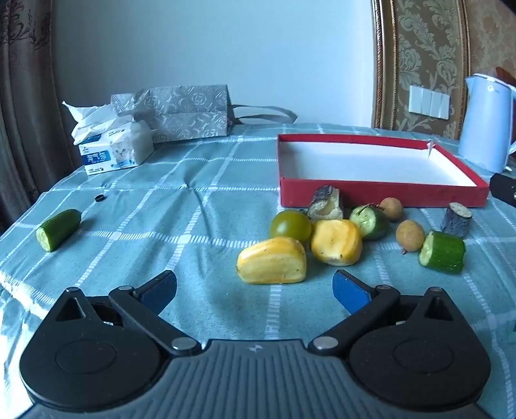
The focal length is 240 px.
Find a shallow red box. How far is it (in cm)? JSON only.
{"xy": [381, 194], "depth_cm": 23.8}
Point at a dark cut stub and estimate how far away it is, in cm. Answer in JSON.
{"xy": [456, 216], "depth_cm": 18.4}
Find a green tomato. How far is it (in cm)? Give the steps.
Position in the image: (290, 224)
Edge pixels: (271, 221), (312, 230)
Size in pixels = sqrt((312 - 271)^2 + (230 - 221)^2) = 42 px
Actual size ≈ 3.5 cm
Distance from the camera = focal length * actual size / size in pixels = 240 * 3.5 / 42 = 20.0 cm
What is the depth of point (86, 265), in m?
0.196
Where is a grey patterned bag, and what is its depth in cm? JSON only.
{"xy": [181, 112], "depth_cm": 48.2}
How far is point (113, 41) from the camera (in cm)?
60.9
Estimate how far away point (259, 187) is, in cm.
30.6
